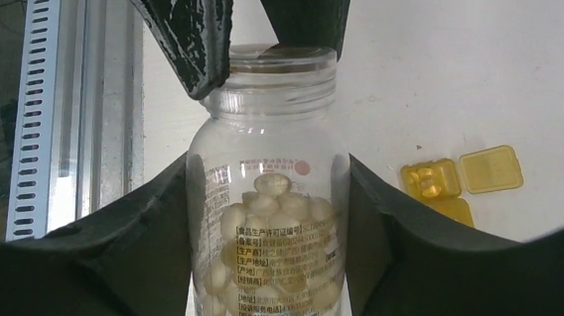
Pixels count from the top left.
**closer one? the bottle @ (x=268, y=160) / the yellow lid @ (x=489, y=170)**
the bottle

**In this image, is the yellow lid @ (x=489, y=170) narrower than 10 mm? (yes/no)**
no

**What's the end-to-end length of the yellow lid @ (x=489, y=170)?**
about 40 mm

